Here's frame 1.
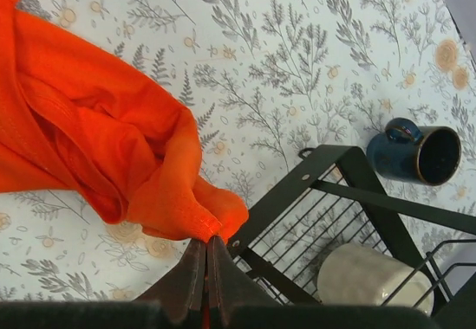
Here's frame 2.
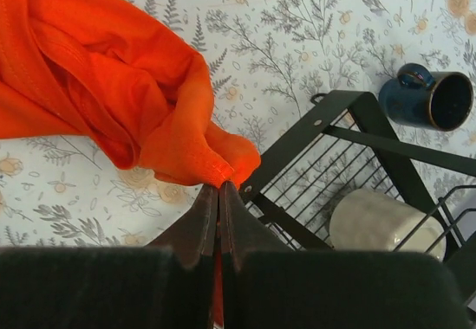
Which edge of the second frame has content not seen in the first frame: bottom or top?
bottom

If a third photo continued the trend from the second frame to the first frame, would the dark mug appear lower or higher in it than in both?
lower

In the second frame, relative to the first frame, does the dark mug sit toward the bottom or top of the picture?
top

